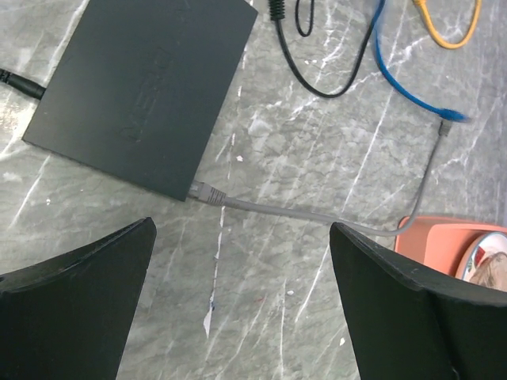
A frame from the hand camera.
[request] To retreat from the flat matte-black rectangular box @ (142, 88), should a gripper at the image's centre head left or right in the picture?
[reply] right
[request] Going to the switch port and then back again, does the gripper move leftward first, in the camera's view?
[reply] yes
